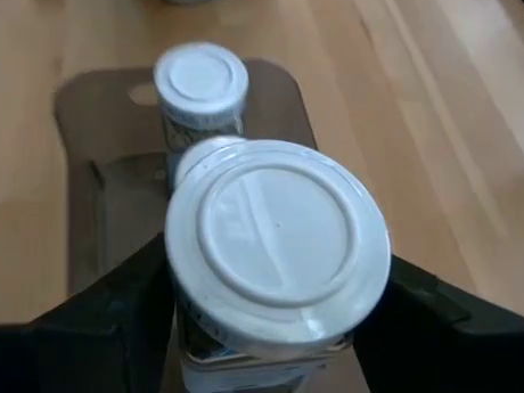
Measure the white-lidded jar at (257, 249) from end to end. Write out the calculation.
Actual size ≈ 4.3 cm
Opposite edges: (166, 247), (388, 252)
Size in the image = sqrt((388 - 166)^2 + (252 - 247)^2) = 222 px
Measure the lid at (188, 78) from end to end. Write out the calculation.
Actual size ≈ 4.4 cm
Opposite edges: (155, 78), (247, 78)
Size in the image = 247 - 155 = 92 px
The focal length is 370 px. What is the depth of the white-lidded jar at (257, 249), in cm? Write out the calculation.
Distance from the camera = focal length * actual size / size in the image = 370 * 4.3 / 222 = 7.2 cm
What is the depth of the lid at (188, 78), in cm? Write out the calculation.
Distance from the camera = focal length * actual size / size in the image = 370 * 4.4 / 92 = 17.7 cm
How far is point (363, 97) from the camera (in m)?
0.322
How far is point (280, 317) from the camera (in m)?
0.064
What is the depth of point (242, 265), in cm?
6.7
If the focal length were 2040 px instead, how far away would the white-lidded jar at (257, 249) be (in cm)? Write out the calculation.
Distance from the camera = focal length * actual size / size in the image = 2040 * 4.3 / 222 = 39.5 cm
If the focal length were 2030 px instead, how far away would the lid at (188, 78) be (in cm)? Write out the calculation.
Distance from the camera = focal length * actual size / size in the image = 2030 * 4.4 / 92 = 97.1 cm
